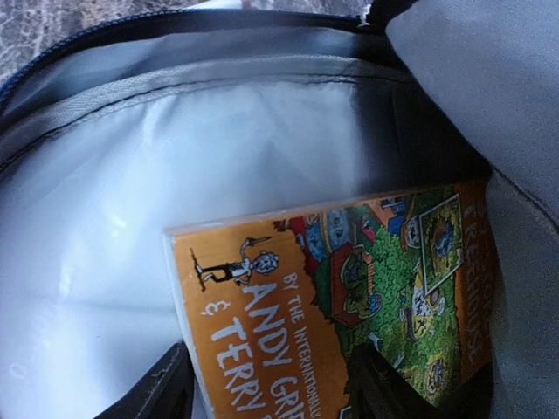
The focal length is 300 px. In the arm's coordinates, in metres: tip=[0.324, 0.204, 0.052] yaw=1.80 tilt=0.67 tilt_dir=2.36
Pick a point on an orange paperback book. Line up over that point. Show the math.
Orange paperback book: at (284, 291)
Going straight down, the gripper lands at: (272, 361)
Error right in the picture ~ 0.002 m
Error up in the picture ~ 0.027 m
Picture right, in the arm's axes = (cos(yaw), sin(yaw)) = (cos(1.80), sin(1.80)) = (-0.227, 0.974)
Picture up, in the arm's axes = (-sin(yaw), cos(yaw)) = (-0.974, -0.227)
Move = error right * picture right + error up * picture up = 0.002 * (-0.227, 0.974) + 0.027 * (-0.974, -0.227) = (-0.027, -0.004) m
Target = tip + move = (0.324, 0.204) + (-0.027, -0.004) = (0.297, 0.200) m
Distance to move = sqrt((-0.027)**2 + (-0.004)**2) = 0.027 m
Lined up before the move (within 0.02 m)? 0.027 >= 0.02, so no
